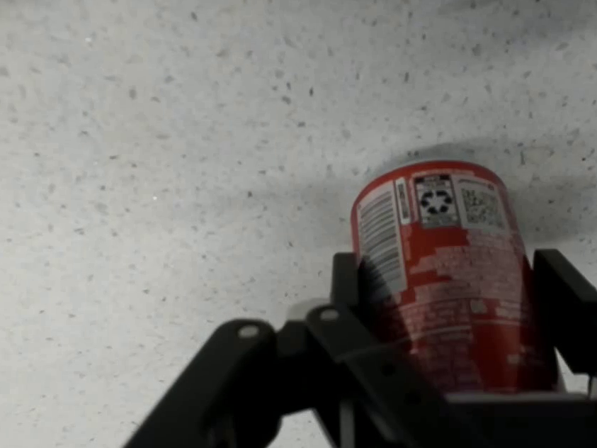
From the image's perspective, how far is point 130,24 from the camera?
149 mm

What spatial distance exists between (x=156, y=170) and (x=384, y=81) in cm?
8.2

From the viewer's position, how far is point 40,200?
0.190 m

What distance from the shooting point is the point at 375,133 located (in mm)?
173

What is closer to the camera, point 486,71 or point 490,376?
point 490,376

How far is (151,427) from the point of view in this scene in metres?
0.091

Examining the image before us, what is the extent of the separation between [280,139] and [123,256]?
0.082 m

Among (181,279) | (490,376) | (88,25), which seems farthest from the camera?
(181,279)

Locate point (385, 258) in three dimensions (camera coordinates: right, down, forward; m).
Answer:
(0.026, 0.010, 0.151)

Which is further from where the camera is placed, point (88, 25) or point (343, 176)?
point (343, 176)

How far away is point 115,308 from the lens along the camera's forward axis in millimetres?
229

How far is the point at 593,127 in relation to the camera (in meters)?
0.172

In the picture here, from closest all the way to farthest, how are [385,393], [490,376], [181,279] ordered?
[385,393] → [490,376] → [181,279]

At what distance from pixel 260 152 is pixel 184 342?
0.113 meters

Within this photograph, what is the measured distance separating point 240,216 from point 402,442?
13.1cm

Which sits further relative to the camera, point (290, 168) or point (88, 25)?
point (290, 168)

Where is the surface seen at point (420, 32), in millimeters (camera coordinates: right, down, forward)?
(36, -57, 150)

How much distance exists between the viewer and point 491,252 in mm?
142

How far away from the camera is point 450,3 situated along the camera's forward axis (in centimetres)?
14.4

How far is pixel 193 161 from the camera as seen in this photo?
18.0cm

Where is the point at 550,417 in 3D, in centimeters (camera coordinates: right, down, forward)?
(4.4, 3.4, 8.6)

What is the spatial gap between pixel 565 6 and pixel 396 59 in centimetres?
5.1

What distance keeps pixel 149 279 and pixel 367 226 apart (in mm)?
101
